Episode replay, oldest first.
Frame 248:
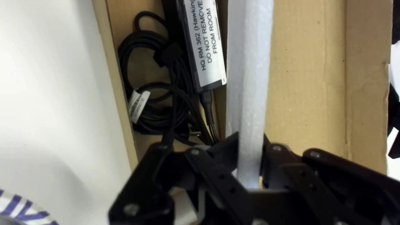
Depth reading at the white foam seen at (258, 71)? 4 inches.
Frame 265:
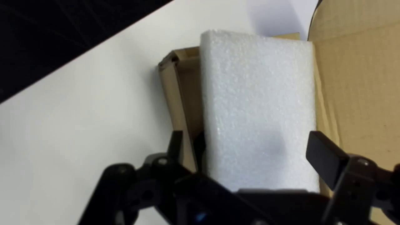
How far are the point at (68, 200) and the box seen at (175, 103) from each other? 4 inches.
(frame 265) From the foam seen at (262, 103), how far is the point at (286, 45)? 2 inches.
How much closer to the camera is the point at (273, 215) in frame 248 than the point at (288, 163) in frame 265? 5 inches.
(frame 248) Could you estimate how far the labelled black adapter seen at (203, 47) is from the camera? 8 inches.
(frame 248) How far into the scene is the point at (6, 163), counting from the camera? 7 inches.
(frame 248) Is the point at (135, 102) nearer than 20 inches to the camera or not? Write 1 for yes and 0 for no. 1
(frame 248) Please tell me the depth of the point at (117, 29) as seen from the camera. 8 inches.
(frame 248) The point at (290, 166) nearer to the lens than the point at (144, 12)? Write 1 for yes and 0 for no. 1
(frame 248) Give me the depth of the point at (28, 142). 7 inches.
